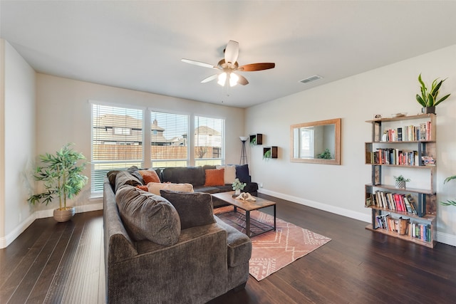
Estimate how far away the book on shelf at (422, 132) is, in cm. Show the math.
Endpoints: (422, 123), (422, 140)
Physical size ≈ 23.5 cm
Apparent size = 140 − 123 = 17 px
Focal length ≈ 190 px
Depth = focal length × physical size / apparent size = 190 × 23.5 / 17 = 262.6 cm
